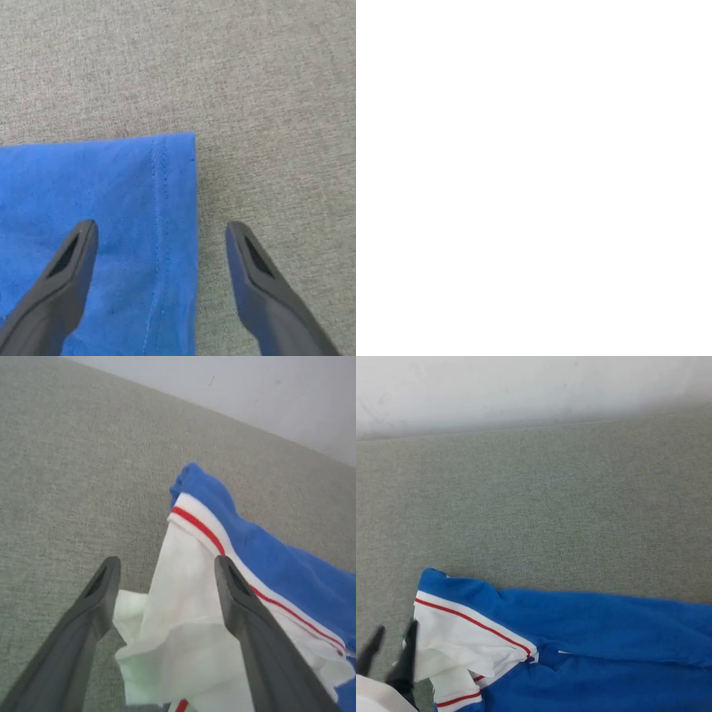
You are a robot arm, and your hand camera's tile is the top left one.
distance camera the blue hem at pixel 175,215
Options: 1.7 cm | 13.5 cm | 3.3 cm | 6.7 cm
13.5 cm
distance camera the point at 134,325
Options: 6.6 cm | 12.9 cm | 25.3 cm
12.9 cm
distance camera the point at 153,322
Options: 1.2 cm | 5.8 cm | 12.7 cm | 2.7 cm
12.7 cm
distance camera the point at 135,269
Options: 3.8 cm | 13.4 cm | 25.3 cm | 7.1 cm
13.4 cm
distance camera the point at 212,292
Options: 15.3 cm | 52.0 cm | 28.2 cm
15.3 cm
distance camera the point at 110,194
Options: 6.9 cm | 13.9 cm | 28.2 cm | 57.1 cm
13.9 cm
